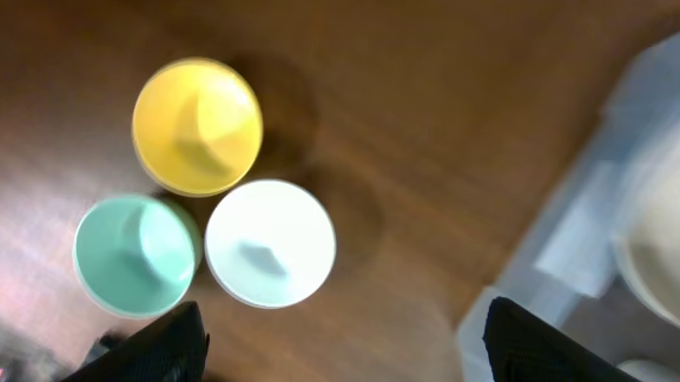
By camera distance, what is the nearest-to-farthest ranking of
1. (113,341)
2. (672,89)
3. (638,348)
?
(672,89) → (638,348) → (113,341)

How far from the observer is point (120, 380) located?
0.063 metres

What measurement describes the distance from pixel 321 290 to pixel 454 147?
201 mm

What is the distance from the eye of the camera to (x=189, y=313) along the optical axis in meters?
0.089

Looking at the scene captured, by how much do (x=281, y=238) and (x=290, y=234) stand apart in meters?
0.012

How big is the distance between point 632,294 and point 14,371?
26.74 inches

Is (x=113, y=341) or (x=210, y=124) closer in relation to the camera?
(x=210, y=124)

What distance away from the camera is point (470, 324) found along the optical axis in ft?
1.302

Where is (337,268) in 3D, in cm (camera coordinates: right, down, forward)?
(-0.2, 8.1, 40.2)

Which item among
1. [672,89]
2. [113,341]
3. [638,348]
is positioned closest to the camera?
[672,89]

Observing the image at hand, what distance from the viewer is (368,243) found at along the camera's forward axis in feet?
1.301

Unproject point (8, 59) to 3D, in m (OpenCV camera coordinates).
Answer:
(-0.347, -0.138, 0.405)

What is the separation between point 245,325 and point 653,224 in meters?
0.420

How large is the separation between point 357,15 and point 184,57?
180 mm

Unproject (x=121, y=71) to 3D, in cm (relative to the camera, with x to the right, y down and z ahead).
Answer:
(-22.5, -12.4, 39.7)

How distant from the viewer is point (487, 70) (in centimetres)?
36.6

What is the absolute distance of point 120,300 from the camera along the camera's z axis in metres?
0.389

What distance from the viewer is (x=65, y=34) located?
15.65 inches

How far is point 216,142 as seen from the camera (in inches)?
15.50

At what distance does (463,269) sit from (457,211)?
0.061m

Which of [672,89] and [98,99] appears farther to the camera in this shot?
[98,99]

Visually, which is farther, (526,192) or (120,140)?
(120,140)

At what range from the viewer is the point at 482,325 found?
395 millimetres
